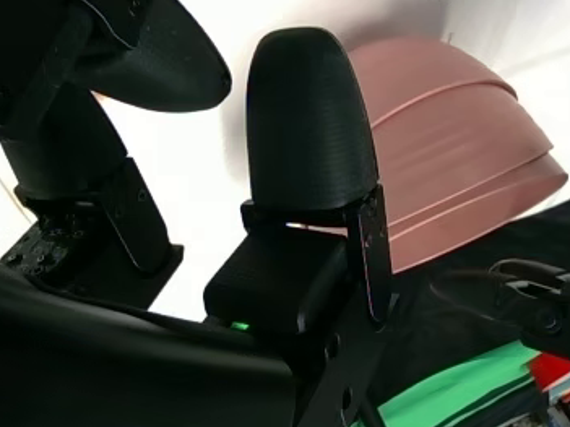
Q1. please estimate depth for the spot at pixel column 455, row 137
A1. 0.272 m

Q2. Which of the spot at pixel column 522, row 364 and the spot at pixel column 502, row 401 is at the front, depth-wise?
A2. The spot at pixel column 522, row 364

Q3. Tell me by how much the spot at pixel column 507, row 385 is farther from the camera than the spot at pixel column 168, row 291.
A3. 0.511 m

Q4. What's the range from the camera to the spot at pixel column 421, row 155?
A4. 0.274 m

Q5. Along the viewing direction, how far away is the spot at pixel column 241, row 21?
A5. 0.266 m

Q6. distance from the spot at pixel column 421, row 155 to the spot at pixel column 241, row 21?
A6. 0.095 m

